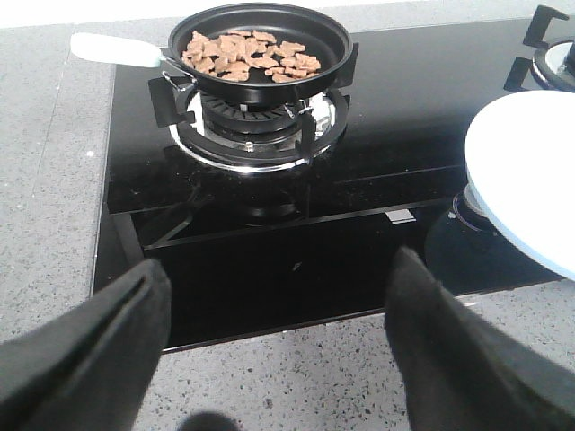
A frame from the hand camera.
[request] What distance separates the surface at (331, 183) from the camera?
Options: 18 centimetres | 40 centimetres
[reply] 40 centimetres
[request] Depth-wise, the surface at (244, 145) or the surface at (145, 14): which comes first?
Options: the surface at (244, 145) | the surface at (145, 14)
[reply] the surface at (244, 145)
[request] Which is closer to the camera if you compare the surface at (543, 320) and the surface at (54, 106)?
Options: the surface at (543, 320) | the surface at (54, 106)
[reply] the surface at (543, 320)
